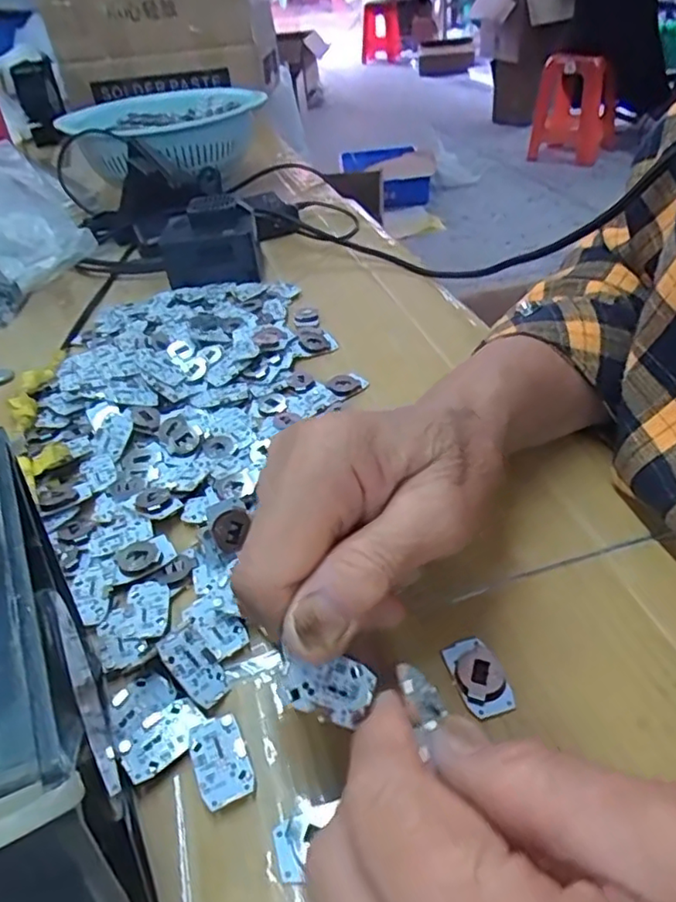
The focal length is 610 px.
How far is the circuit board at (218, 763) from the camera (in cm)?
21.1
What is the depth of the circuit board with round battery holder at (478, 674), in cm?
22.7
